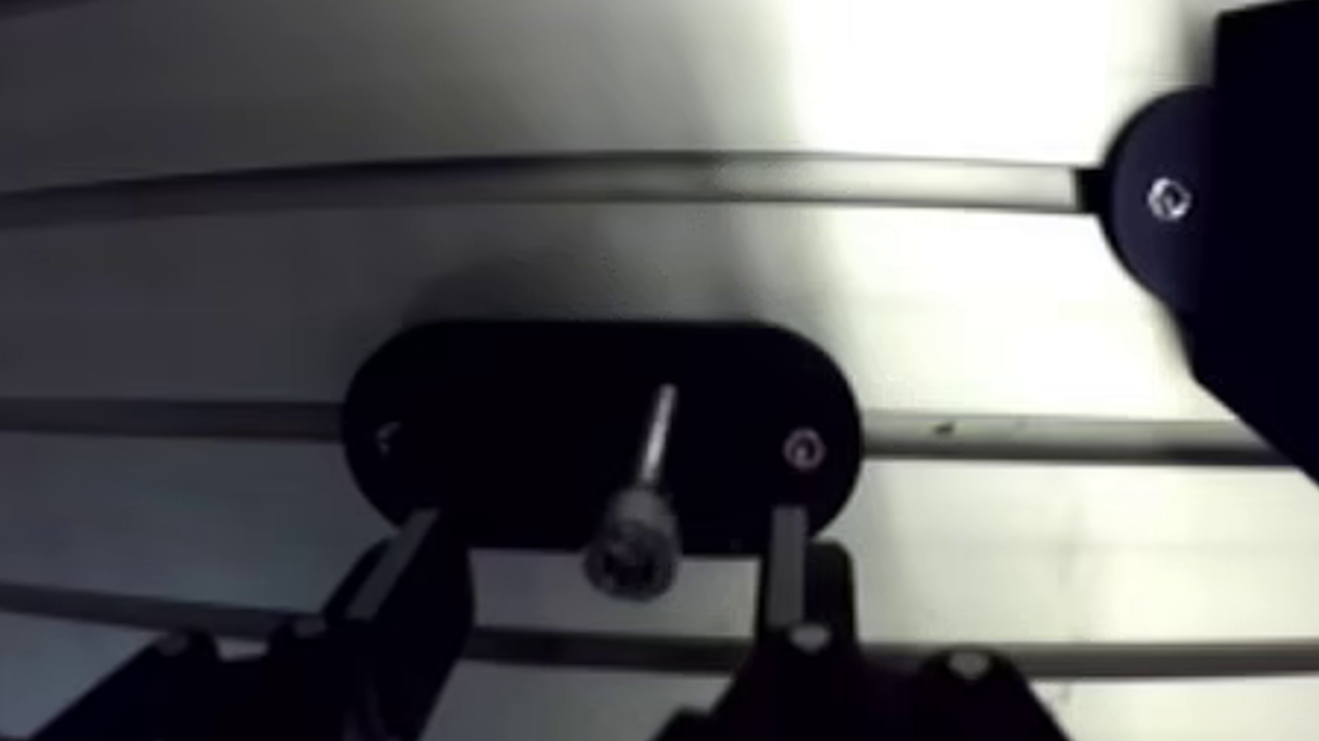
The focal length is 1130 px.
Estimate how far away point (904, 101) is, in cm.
20.3
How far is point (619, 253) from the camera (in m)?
0.213
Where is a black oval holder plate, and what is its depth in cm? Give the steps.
Pixel: (499, 408)
Edges: (344, 439), (860, 439)
Apparent size = 860 - 344 = 516 px
Physical size ≈ 10.2 cm
Depth = focal length · physical size / apparent size = 1130 · 10.2 / 516 = 22.3 cm
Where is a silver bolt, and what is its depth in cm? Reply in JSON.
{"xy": [1168, 197], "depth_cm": 20.0}
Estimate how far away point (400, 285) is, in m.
0.215
